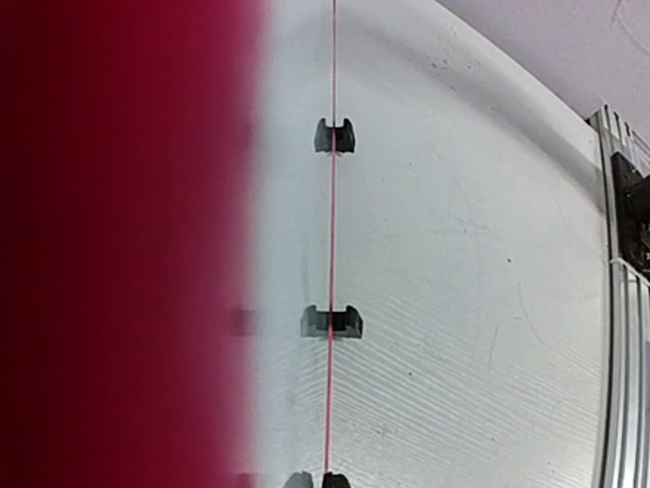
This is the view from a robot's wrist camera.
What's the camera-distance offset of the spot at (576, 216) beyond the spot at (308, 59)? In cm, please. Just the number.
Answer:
10.7
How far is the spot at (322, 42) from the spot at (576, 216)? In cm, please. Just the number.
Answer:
35.4
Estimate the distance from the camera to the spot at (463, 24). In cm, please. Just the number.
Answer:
63.5
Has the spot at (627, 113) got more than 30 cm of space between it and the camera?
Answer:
yes
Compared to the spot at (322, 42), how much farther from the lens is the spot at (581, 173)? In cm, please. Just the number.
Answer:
13.1
